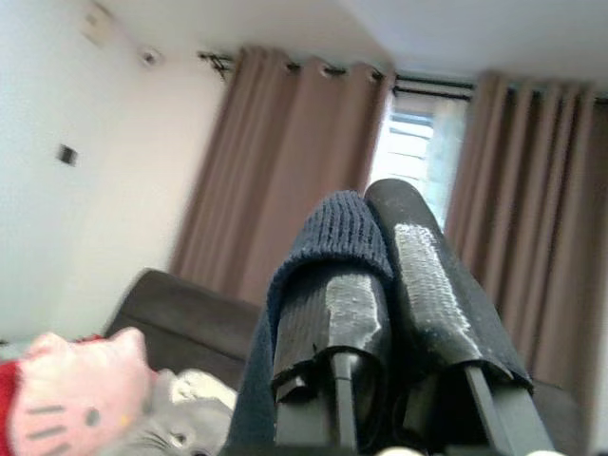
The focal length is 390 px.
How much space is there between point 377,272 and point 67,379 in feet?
3.54

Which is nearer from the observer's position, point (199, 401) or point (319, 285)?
point (319, 285)

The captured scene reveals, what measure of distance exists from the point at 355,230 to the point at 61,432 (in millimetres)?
1051

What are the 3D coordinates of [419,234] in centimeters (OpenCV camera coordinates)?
(2.0, 0.2, 7.0)

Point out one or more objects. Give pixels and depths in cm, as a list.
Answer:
- navy cloth (329,238): 6.6 cm

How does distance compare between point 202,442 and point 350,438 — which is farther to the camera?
point 202,442

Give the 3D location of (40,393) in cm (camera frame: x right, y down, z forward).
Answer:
(-59.3, 38.6, 85.9)

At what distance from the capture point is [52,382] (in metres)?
0.88

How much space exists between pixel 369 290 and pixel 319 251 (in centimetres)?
1.0

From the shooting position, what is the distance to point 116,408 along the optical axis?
935mm

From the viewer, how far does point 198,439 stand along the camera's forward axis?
2.913 ft

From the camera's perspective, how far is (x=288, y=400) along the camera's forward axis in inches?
2.57

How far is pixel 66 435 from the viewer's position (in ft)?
2.77

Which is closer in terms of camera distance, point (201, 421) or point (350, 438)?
point (350, 438)

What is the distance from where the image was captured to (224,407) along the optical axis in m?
0.96

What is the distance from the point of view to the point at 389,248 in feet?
0.23

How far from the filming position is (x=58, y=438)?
2.735ft
